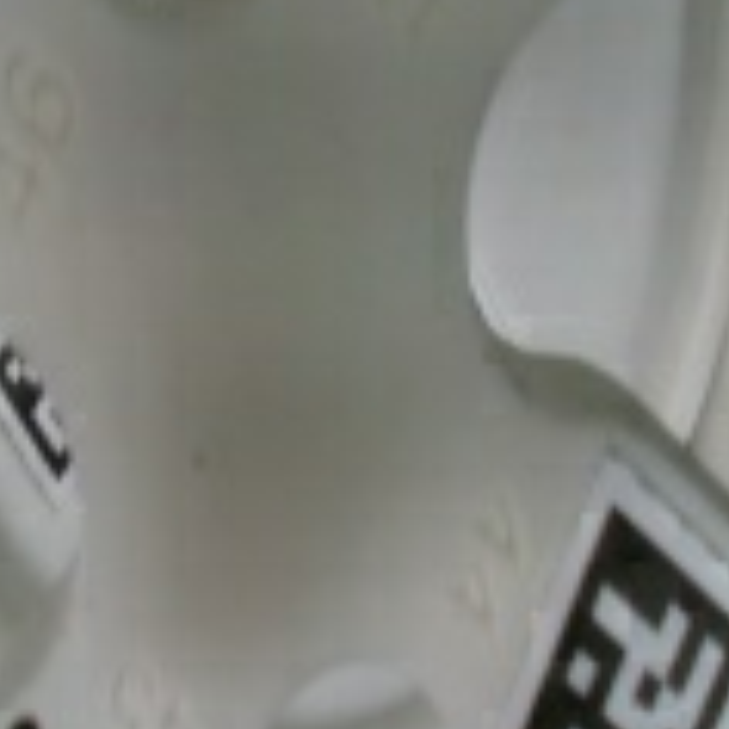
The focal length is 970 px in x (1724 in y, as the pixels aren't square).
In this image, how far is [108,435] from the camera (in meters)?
0.096

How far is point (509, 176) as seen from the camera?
0.699 feet

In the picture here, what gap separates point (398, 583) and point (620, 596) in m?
0.025

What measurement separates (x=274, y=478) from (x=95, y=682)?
0.85 inches

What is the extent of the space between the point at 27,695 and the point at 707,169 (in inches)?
6.28

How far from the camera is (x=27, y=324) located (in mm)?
93

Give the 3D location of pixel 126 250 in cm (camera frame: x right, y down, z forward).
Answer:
(-2.2, -0.6, 9.3)

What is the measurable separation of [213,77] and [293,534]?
2.8 centimetres

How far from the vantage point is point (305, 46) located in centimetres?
9.1

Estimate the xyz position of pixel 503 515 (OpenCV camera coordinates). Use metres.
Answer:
(0.015, 0.009, 0.103)

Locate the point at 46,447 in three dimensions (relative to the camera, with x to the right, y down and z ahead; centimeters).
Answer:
(-6.9, 1.0, 21.4)

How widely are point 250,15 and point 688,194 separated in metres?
0.148

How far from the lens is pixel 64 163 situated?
9.0cm

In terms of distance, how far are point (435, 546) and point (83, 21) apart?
46 millimetres

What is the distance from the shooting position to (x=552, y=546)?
0.342ft

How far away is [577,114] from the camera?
0.212m

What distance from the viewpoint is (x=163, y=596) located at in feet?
0.328

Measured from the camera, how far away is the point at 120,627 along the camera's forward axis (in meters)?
0.100
